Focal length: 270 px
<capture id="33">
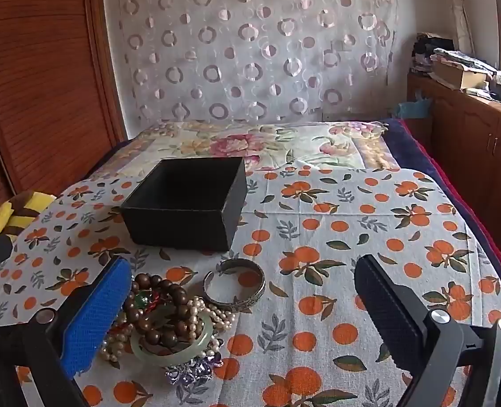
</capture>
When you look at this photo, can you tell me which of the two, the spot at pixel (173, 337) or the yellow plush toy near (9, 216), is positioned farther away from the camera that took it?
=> The yellow plush toy near (9, 216).
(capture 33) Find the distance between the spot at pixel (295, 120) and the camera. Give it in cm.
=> ~216.1 centimetres.
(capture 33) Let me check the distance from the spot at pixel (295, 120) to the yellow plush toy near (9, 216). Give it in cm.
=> ~206.8 centimetres.
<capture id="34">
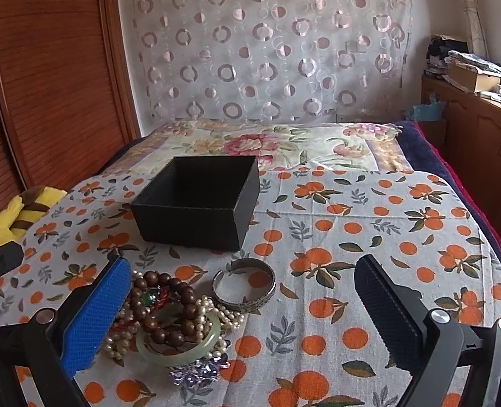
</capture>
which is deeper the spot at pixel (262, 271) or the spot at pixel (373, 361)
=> The spot at pixel (262, 271).
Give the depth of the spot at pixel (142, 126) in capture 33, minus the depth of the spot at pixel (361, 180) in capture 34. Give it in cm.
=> 189.3 centimetres.
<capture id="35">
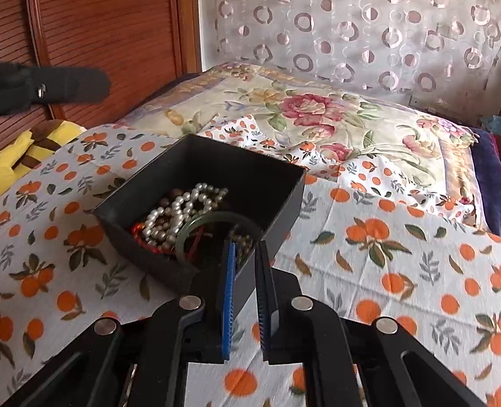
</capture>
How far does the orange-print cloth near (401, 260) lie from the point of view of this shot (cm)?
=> ~21.9 centimetres.
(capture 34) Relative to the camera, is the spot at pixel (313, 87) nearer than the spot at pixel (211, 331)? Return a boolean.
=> False
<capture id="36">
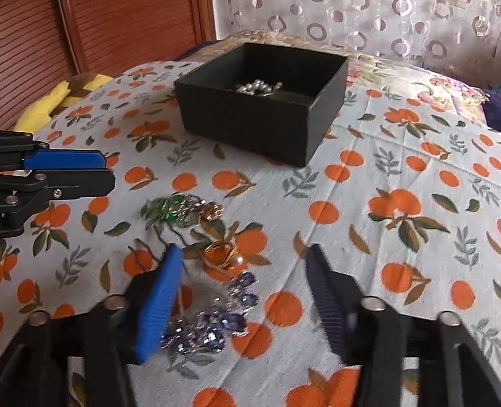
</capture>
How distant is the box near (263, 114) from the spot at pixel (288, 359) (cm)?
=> ~16.3 centimetres.
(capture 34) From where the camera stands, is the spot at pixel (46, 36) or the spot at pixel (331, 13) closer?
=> The spot at pixel (46, 36).
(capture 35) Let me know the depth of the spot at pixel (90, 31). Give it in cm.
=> ~70.1 centimetres.
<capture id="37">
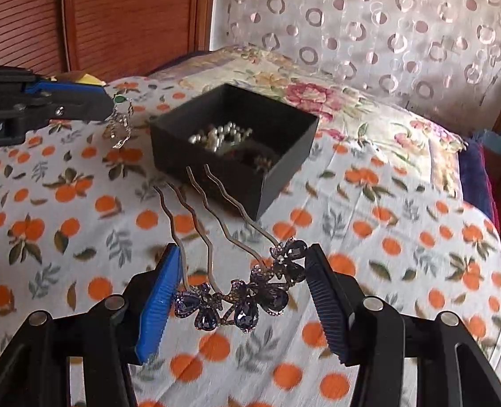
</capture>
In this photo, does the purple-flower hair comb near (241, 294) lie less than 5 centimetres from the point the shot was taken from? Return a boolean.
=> False
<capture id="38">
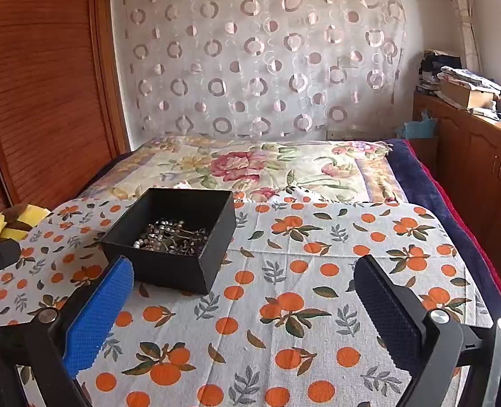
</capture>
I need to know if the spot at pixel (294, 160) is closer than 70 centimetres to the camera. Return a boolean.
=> False
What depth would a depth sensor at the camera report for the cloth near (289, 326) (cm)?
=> ~23.6 centimetres.
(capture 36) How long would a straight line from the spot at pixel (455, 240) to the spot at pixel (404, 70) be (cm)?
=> ~119.2 centimetres.
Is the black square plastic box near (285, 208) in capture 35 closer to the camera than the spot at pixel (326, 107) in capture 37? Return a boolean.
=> True
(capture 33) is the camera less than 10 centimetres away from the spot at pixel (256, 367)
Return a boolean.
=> False
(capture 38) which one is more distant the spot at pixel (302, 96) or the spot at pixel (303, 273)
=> The spot at pixel (302, 96).
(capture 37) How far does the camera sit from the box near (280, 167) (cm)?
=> ~23.1 centimetres.
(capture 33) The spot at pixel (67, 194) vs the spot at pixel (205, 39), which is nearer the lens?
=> The spot at pixel (67, 194).
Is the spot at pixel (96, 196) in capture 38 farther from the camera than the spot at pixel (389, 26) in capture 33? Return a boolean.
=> False
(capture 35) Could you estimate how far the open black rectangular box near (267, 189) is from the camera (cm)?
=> ~24.5 centimetres.
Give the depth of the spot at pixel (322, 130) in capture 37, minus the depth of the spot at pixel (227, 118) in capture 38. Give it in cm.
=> -124.7 centimetres.
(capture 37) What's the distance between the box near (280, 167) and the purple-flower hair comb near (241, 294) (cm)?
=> ~14.1 centimetres.
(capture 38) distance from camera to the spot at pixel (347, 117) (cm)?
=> ~199.6 centimetres.
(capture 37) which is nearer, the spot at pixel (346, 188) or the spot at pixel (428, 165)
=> The spot at pixel (346, 188).
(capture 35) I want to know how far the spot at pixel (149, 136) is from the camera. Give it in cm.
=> ~37.3 centimetres.
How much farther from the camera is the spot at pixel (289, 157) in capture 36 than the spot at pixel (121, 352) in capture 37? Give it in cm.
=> 15.0 centimetres.
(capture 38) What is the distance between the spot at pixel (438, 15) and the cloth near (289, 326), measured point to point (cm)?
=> ~248.8 centimetres.
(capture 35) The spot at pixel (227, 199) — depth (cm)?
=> ~26.2 centimetres.
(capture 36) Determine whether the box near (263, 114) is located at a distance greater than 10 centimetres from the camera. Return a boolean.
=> True
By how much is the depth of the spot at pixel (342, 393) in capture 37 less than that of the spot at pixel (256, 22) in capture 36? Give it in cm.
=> 173.7 centimetres.
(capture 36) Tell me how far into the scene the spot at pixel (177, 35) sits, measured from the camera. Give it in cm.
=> ~108.8 centimetres.
